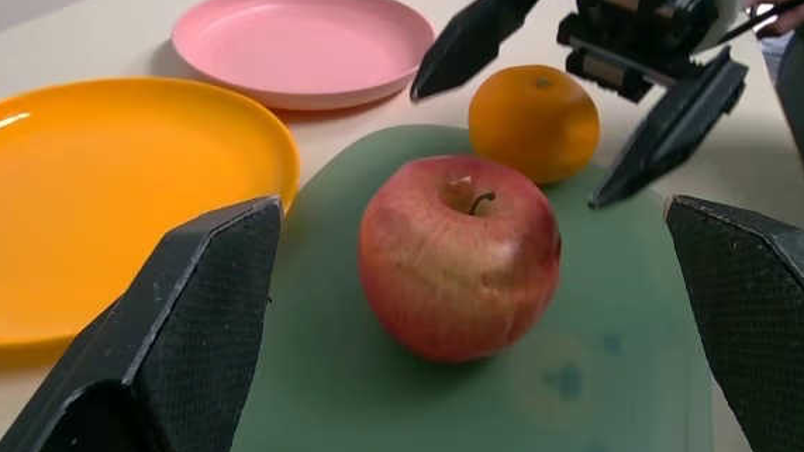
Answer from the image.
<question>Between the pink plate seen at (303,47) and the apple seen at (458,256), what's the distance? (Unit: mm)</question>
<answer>302</answer>
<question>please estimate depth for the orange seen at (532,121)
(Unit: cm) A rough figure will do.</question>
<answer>29</answer>
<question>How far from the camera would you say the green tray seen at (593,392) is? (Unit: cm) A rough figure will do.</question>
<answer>21</answer>
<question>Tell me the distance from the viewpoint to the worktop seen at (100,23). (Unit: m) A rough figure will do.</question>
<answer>0.45</answer>
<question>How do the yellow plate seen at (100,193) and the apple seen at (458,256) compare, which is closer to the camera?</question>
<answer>apple</answer>
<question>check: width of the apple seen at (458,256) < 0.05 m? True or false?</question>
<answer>false</answer>
